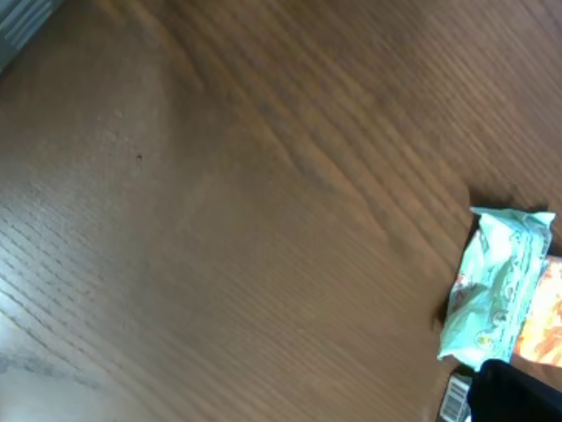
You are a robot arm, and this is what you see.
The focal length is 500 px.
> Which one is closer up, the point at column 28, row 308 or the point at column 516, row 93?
point at column 28, row 308
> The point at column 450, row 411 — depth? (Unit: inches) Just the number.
14.9
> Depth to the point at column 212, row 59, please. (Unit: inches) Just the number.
11.7
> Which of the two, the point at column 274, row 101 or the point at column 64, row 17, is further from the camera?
point at column 274, row 101
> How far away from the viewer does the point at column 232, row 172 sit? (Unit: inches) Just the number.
12.2
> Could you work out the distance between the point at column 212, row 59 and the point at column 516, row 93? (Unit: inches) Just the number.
8.6
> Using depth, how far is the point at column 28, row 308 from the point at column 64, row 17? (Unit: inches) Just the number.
6.6
